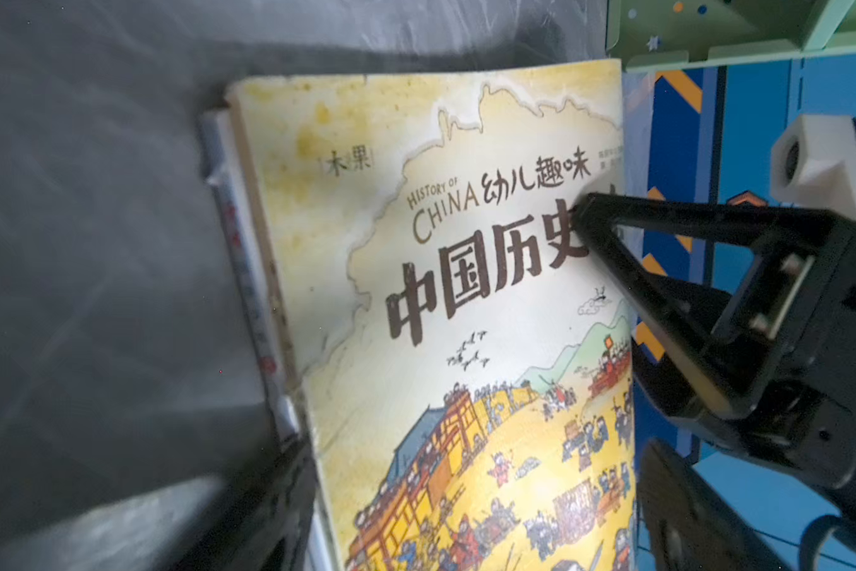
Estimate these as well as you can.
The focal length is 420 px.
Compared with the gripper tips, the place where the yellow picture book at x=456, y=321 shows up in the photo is higher.
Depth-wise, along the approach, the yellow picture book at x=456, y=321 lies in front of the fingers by 4.2 cm.
